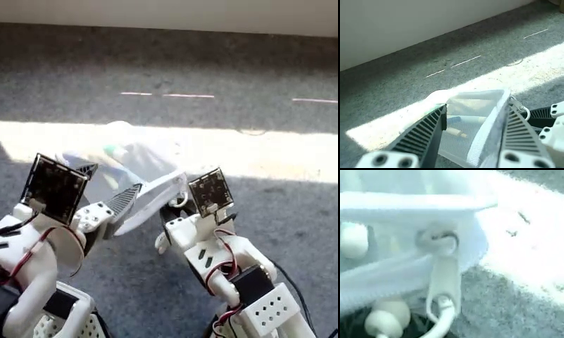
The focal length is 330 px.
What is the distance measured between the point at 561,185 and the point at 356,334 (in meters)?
0.201

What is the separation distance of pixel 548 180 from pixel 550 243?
56 mm

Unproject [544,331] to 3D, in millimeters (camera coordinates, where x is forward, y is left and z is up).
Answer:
(204, -53, -45)

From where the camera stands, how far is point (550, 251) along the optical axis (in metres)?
0.231

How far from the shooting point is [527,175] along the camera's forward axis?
26.3 centimetres

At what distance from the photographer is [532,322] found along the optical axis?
206 mm

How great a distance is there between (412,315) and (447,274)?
0.020 metres

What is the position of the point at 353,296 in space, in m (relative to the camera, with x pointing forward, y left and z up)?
(0.119, 0.036, -0.015)

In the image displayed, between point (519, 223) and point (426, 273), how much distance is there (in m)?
0.132

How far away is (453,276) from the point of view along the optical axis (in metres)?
0.124

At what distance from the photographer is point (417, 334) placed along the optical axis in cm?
11.3

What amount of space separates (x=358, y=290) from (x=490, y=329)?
105mm

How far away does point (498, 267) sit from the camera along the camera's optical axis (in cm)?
22.3

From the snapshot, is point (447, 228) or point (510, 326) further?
point (510, 326)

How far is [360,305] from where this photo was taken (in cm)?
11.8

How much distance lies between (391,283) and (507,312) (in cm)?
10.6

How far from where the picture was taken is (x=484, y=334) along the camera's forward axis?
20.1cm

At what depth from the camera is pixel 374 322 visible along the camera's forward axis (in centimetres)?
10.7

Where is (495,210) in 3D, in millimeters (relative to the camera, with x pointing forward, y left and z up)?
(246, -31, 31)
